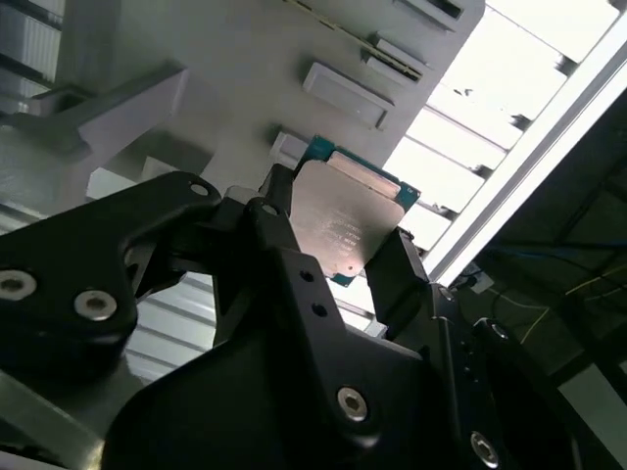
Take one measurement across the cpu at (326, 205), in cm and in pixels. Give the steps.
Physical size ≈ 4.1 cm
Opposite edges: (292, 185), (384, 240)
Apparent size = √((384 − 292)² + (240 − 185)²) = 107 px
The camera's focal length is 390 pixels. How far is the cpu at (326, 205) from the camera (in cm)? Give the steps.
Distance = focal length × physical size ÷ apparent size = 390 × 4.1 ÷ 107 = 14.9 cm
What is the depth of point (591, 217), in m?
1.18
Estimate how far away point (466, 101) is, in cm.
25.3
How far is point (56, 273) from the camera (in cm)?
6.2
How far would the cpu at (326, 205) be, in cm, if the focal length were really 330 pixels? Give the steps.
Distance = focal length × physical size ÷ apparent size = 330 × 4.1 ÷ 107 = 12.6 cm
